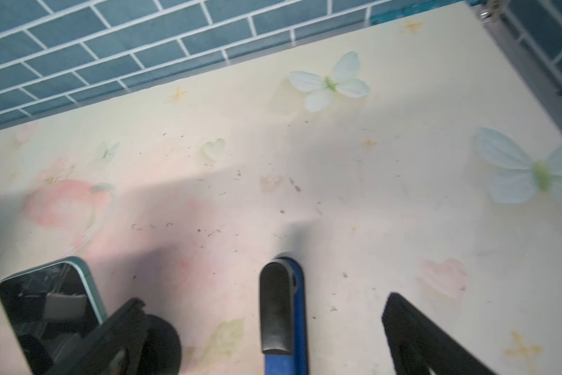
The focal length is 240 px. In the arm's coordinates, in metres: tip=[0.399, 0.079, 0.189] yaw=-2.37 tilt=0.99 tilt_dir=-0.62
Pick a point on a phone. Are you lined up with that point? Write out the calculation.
Phone: pixel (51, 303)
Where the gripper would land, going straight down: (302, 309)
Error right in the picture ~ -0.171 m
Error up in the picture ~ 0.005 m
Picture right, in the arm's axes = (cos(yaw), sin(yaw)) = (cos(-2.37), sin(-2.37)) = (-0.717, -0.697)
Picture up, in the arm's axes = (-sin(yaw), cos(yaw)) = (0.697, -0.717)
Move = error right * picture right + error up * picture up = -0.171 * (-0.717, -0.697) + 0.005 * (0.697, -0.717) = (0.126, 0.116) m
Target = tip + move = (0.399, 0.079) + (0.126, 0.116) = (0.525, 0.195) m
Distance to move = sqrt(0.126**2 + 0.116**2) = 0.171 m
Lined up (within 0.02 m)? 0.171 >= 0.02, so no
